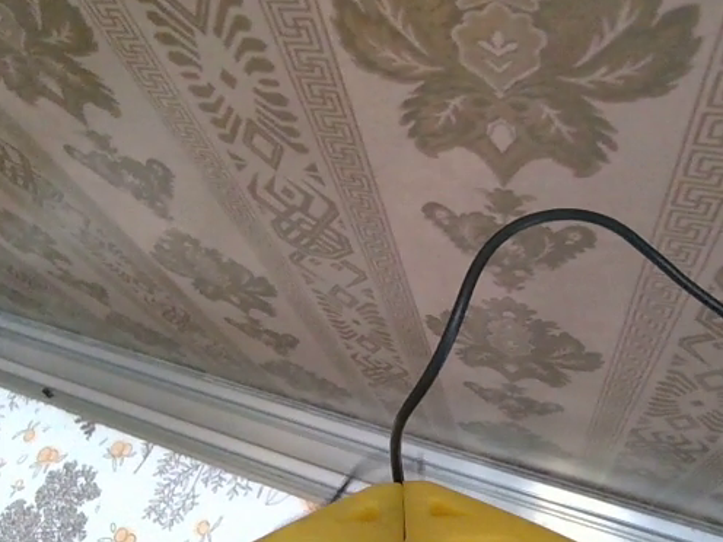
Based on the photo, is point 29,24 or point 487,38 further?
point 29,24

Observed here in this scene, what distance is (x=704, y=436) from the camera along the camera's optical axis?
22.2 centimetres

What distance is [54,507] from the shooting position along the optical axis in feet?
1.307

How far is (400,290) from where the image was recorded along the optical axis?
21.3 centimetres

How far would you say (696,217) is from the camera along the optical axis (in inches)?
4.91

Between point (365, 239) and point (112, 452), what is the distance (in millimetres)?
317

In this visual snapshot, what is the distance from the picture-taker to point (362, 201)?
171mm

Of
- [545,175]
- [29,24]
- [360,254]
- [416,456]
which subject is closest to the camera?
[545,175]

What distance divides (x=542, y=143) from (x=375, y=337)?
0.154 m

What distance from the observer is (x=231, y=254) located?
0.795 feet

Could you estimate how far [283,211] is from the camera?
0.638 ft

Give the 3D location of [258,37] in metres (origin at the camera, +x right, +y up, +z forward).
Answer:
(-0.023, 0.052, 0.131)

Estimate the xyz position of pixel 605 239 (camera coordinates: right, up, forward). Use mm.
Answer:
(63, 8, 144)

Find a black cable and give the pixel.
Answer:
[483, 257]

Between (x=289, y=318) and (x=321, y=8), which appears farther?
(x=289, y=318)

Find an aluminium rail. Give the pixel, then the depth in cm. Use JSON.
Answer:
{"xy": [216, 418], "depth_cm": 40.6}

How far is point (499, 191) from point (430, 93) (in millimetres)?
33

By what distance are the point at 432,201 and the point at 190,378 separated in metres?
0.350

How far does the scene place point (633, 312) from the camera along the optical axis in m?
0.167
